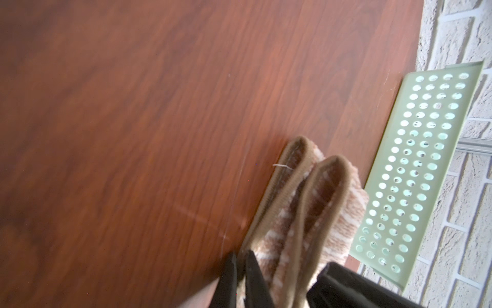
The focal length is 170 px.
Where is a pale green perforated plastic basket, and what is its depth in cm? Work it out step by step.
Location: (421, 136)
Endpoints: (374, 269), (444, 68)
Span in pixels = √((444 - 374)² + (269 - 68)²) = 213 px
Physical span ≈ 30.2 cm
Depth = focal length · physical span / span in pixels = 170 · 30.2 / 213 = 24.1 cm
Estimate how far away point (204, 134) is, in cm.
6.8
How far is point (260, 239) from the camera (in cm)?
9.6
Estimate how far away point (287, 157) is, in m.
0.104
